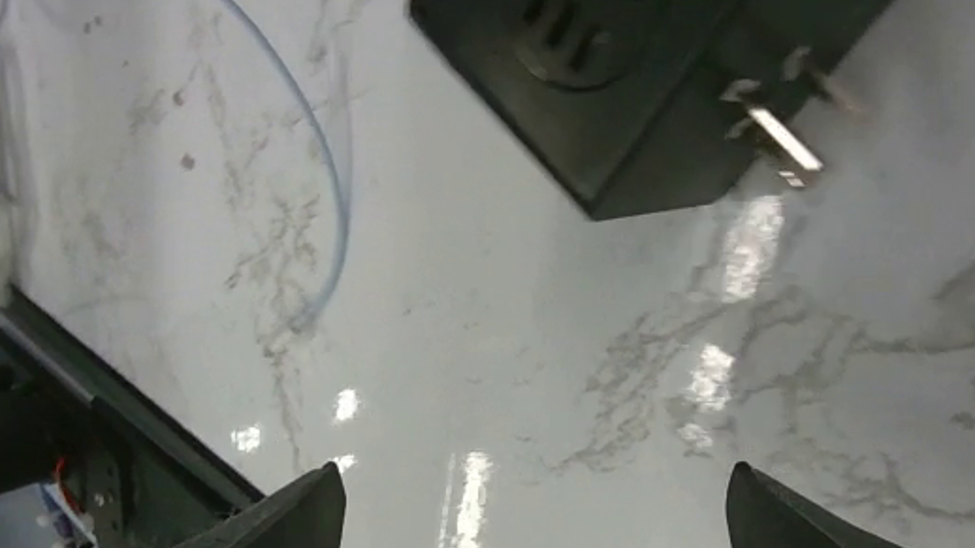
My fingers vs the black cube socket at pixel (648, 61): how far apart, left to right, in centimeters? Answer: Estimate: 1.9 cm right.
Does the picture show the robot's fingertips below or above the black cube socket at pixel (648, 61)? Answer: The robot's fingertips appear below the black cube socket at pixel (648, 61) in the picture.
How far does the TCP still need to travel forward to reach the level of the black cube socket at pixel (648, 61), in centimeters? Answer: That'd be 3.2 cm.
